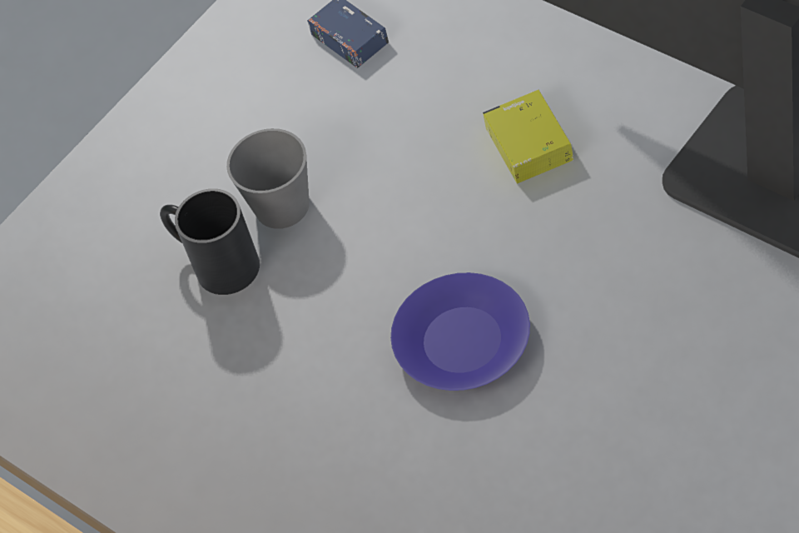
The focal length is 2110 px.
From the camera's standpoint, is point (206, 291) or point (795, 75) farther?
point (206, 291)

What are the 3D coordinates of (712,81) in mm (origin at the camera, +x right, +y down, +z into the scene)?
(340, -201, 2292)

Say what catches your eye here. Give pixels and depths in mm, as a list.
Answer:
- box [528, 136]: 2251 mm
- plate [460, 331]: 2152 mm

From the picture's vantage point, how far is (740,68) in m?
2.10

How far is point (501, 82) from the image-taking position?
7.671 ft

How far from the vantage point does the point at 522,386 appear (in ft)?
6.91

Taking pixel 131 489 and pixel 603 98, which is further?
pixel 603 98

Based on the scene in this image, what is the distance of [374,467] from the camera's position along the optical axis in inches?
81.93

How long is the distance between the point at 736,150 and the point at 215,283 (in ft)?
1.86

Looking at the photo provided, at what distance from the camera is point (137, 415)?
7.090ft

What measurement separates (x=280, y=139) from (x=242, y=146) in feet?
0.13

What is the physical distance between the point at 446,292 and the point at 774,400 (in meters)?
0.35

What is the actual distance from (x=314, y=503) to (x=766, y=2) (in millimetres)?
649

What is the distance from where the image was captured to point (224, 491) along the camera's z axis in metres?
2.09

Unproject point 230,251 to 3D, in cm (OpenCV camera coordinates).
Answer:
(-17.4, -1.5, 217.8)

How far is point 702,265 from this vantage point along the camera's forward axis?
2156 mm

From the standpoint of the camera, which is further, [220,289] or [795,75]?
[220,289]

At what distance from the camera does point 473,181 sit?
226.6cm
